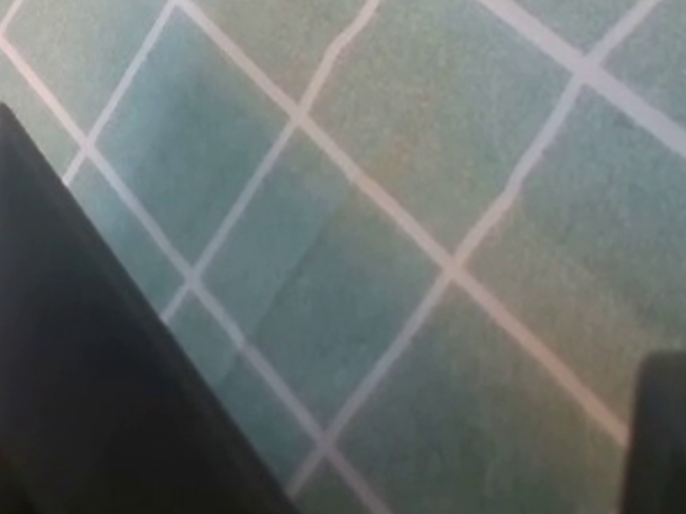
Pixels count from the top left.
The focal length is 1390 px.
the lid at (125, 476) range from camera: 0.21 m
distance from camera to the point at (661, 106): 0.23 m
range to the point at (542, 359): 0.23 m
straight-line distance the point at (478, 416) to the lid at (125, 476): 0.06 m
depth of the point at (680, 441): 0.11 m
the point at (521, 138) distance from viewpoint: 0.24 m
